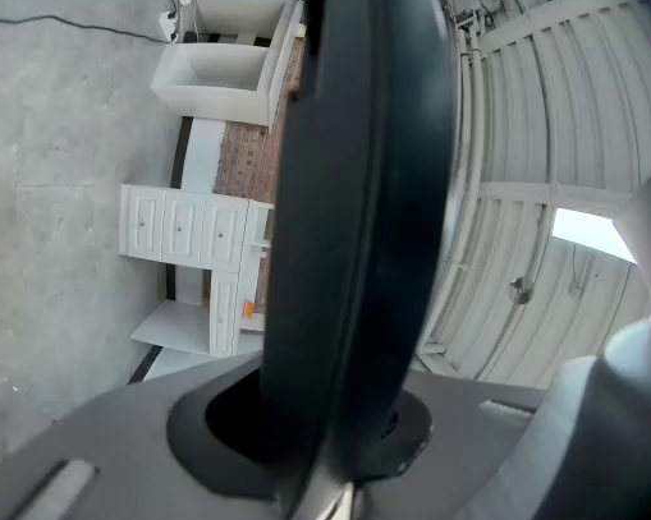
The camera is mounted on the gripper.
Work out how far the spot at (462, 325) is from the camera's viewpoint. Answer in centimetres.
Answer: 191.4 centimetres from the camera.
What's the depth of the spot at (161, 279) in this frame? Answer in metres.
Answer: Around 1.297 metres.
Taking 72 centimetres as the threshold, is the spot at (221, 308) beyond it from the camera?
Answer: yes
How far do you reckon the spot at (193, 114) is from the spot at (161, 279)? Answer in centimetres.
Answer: They're about 137.7 centimetres apart.
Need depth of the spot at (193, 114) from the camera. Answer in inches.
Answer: I'd estimate 40.3 inches.
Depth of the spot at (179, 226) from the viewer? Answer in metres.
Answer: Around 0.811 metres.
